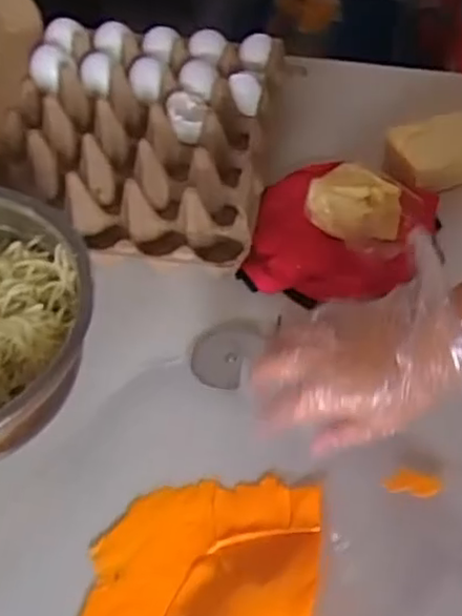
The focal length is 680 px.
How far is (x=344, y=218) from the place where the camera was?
571 millimetres

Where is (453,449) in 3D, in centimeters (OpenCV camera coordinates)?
(16.2, 10.3, 47.4)

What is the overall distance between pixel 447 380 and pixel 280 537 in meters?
0.156

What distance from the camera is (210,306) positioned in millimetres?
563

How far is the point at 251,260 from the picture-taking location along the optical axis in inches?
23.12

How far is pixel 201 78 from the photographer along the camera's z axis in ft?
2.244

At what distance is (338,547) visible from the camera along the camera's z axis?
0.432 meters

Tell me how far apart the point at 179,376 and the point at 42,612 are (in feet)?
0.612

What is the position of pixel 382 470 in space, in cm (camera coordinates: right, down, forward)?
(10.8, 11.6, 46.9)

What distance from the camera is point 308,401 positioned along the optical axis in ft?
1.349

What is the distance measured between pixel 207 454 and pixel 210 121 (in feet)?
1.003

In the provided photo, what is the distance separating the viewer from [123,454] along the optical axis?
487mm

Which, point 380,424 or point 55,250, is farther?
point 55,250

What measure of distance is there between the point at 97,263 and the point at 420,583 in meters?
0.341

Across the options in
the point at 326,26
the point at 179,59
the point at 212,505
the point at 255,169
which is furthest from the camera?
the point at 326,26

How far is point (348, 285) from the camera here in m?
0.573

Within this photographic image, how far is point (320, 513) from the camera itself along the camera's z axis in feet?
1.481

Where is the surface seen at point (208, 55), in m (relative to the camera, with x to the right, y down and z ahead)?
(-0.019, -0.242, 0.694)

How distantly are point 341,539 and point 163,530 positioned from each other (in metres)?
0.121

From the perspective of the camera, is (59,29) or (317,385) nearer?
(317,385)

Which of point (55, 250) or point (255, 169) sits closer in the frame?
point (55, 250)

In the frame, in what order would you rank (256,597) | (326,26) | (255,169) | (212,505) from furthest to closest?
(326,26)
(255,169)
(212,505)
(256,597)

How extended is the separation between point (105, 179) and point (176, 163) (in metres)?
0.080
